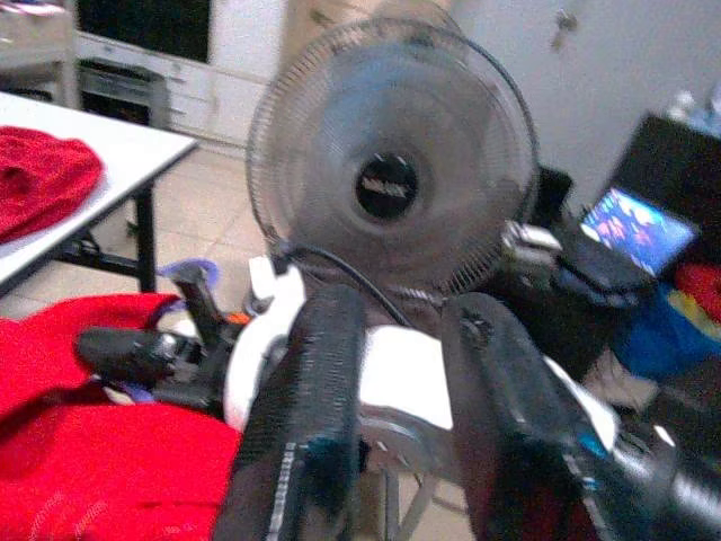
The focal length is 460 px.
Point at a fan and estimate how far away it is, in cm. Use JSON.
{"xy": [391, 158], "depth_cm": 71.4}
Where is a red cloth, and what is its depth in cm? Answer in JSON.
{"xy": [49, 174], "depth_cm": 48.9}
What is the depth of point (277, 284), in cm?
26.3
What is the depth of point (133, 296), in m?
0.299
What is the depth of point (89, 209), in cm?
49.3
